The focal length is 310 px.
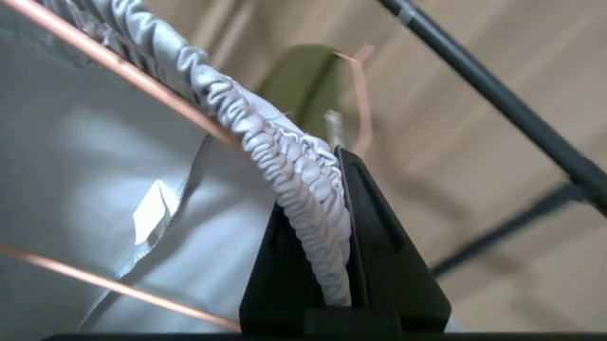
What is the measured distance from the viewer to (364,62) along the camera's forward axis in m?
0.591

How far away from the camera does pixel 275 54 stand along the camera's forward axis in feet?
2.181

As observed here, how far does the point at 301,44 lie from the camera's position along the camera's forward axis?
63.3 cm

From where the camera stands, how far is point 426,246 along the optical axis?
726 mm

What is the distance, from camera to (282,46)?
0.650 metres

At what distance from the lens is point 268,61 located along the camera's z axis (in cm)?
67.8

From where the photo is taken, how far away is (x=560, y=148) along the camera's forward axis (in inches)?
11.33
